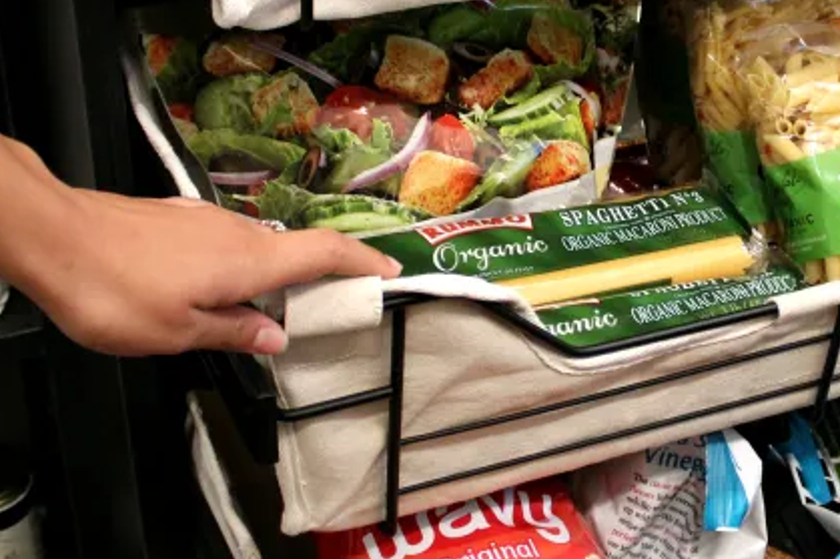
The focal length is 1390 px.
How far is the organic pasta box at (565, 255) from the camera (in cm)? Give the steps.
Endpoints: (400, 274), (749, 230)
Physical span ≈ 20.5 cm
Span in pixels = √((749 - 400)² + (274 - 230)²) = 352 px
Depth = focal length · physical span / span in pixels = 1390 · 20.5 / 352 = 81.0 cm
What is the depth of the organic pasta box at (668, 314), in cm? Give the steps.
Endpoints: (545, 334), (799, 283)
Physical span ≈ 14.6 cm
Span in pixels = √((799 - 545)² + (334 - 283)²) = 259 px
Depth = focal length · physical span / span in pixels = 1390 · 14.6 / 259 = 78.4 cm
